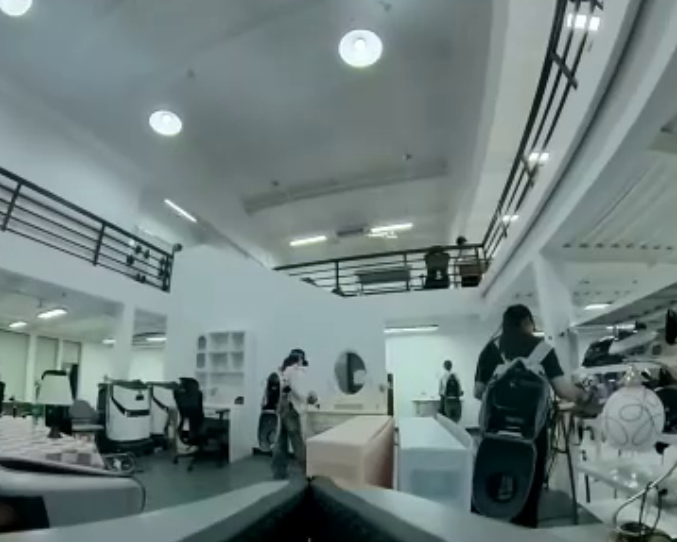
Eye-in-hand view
Prompt: Any idea how far pixel x=214, y=157 is from pixel x=364, y=193?
A) 3.75 m
B) 8.63 m
C) 5.69 m
Response: A)

Prompt: Compute the depth of pixel x=364, y=193 in camera coordinates.
A) 7.63 m
B) 4.08 m
C) 14.27 m
Response: A)

Prompt: Distance of pixel x=284, y=240 from the lens?
A) 20.07 m
B) 9.26 m
C) 4.27 m
D) 43.53 m
Response: B)

Prompt: Let me check the distance from pixel x=180, y=278 to pixel x=191, y=403.
A) 4.93 m
B) 2.77 m
Response: B)

Prompt: farther from camera: pixel x=180, y=278 than pixel x=191, y=403?
A) Yes
B) No
Response: A)

Prompt: Answer this for the image: pixel x=492, y=304 closer to the camera than pixel x=214, y=157?
A) Yes
B) No
Response: A)

Prompt: How far from the camera would you say pixel x=244, y=233 is?
A) 8.19 m
B) 5.75 m
Response: A)

